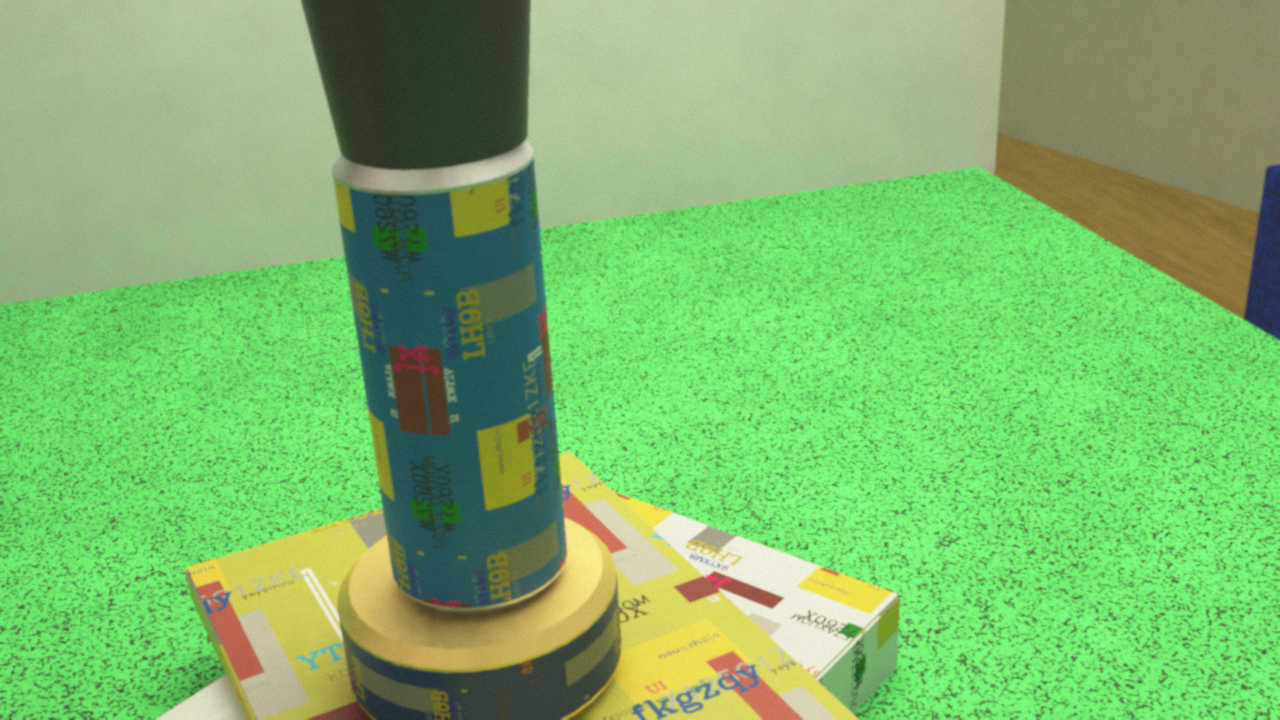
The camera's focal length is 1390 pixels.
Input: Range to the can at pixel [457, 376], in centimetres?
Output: 37
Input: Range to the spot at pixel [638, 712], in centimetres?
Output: 41
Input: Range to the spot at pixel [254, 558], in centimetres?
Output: 50
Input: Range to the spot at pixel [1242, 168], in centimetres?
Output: 339
